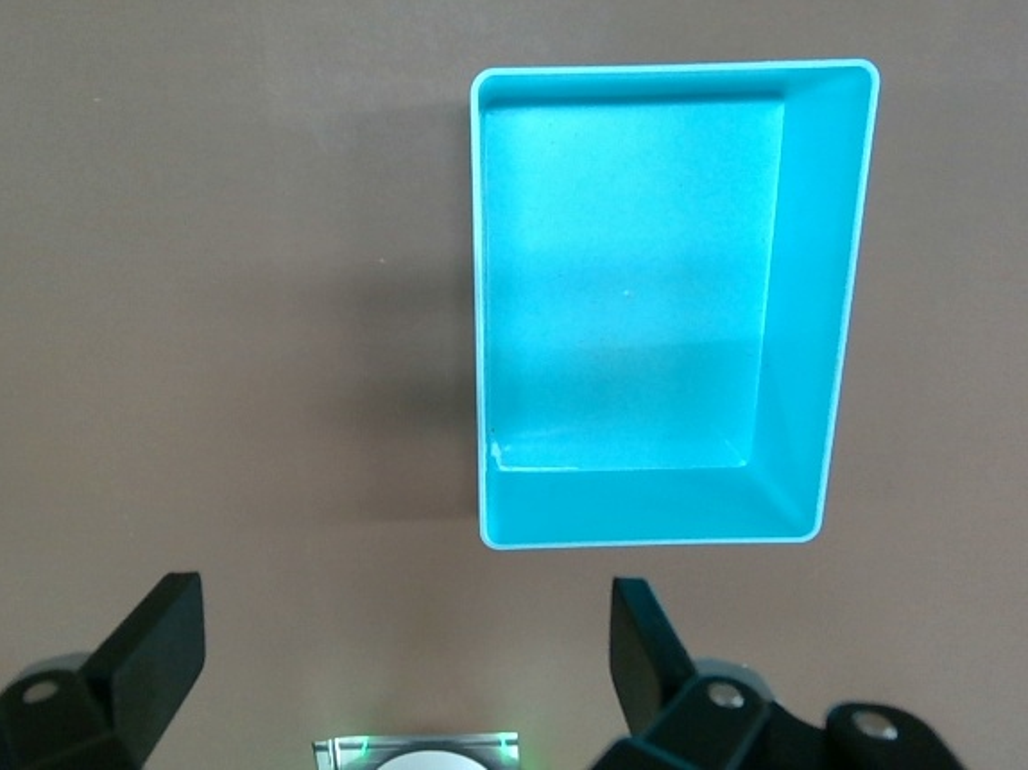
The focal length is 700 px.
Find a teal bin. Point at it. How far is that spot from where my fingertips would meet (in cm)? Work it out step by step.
Where the fingertips would meet: at (413, 595), depth ≈ 16.4 cm
Teal bin: at (667, 210), depth ≈ 52.4 cm
Ahead = object depth - fingertip depth = 52.4 - 16.4 = 36.0 cm
Right of the fingertips ≈ 16.8 cm
Down from the fingertips ≈ -16.0 cm
Total distance = √(ahead² + right² + down²) = √(36.0² + 16.8² + (-16.0)²) = 42.8 cm
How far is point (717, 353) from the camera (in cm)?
55.3
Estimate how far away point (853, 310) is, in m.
0.543
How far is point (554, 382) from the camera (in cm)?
56.1
